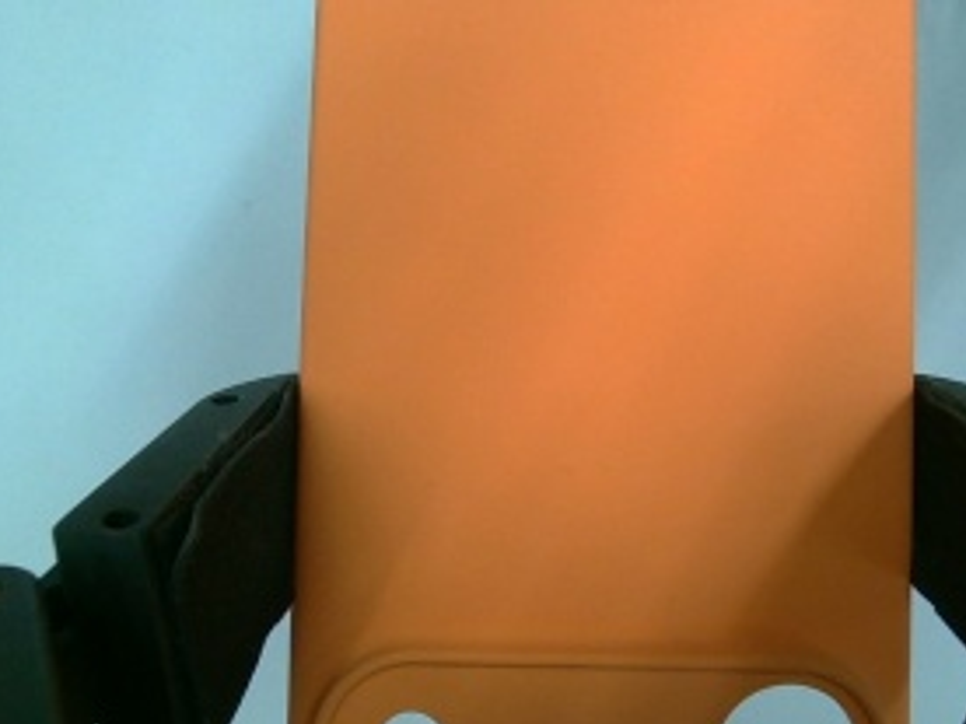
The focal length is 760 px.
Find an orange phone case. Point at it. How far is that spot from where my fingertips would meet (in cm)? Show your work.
Where the fingertips would meet: at (622, 463), depth ~ 11.2 cm
Orange phone case: at (607, 362), depth ~ 8.3 cm
Forward = object depth - fingertip depth = 8.3 - 11.2 = -2.9 cm
Right of the fingertips ~ -0.4 cm
Down from the fingertips ~ -1.3 cm
Distance = sqrt(forward**2 + right**2 + down**2) = sqrt((-2.9)**2 + (-0.4)**2 + (-1.3)**2) = 3.2 cm
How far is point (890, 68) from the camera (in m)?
0.084
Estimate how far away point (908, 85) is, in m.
0.084
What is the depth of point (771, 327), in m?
0.083
